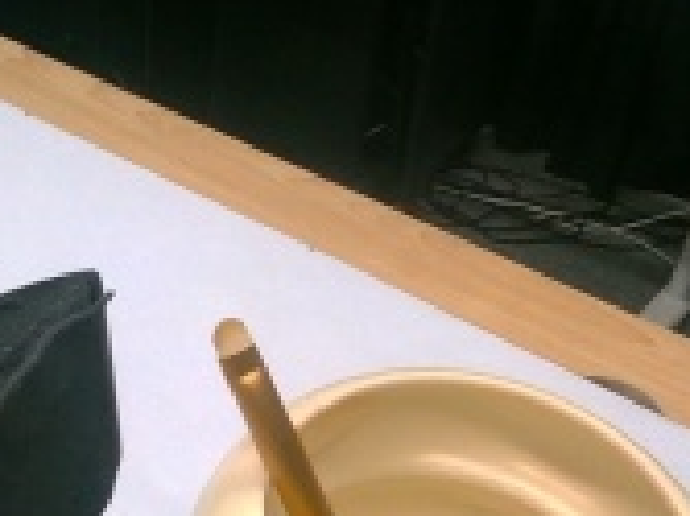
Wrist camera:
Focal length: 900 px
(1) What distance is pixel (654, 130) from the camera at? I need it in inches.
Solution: 77.9 inches
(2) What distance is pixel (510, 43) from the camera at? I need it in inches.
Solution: 80.9 inches
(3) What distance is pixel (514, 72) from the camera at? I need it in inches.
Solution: 82.3 inches
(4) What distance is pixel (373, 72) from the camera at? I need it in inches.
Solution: 63.4 inches
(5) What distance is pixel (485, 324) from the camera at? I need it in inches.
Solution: 16.9 inches
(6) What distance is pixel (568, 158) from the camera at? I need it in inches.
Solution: 83.0 inches
